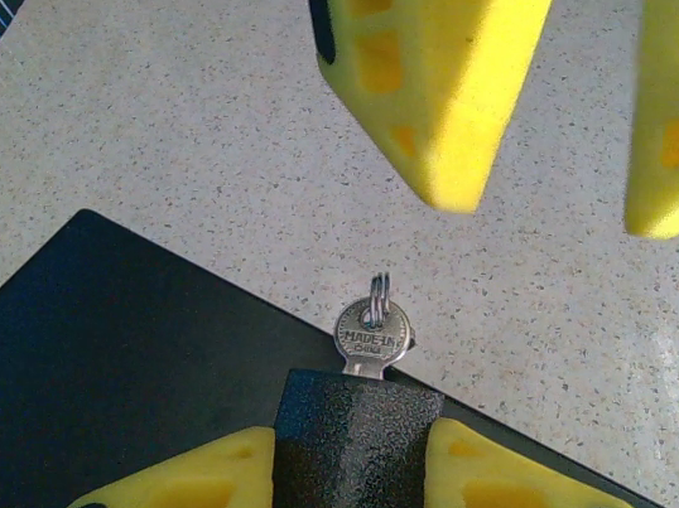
[request] Point to a key, then give the depth in centimeters. If it isn't there, say 'none'.
[reply] column 374, row 332, 10.6 centimeters
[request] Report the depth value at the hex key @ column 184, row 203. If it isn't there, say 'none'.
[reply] none
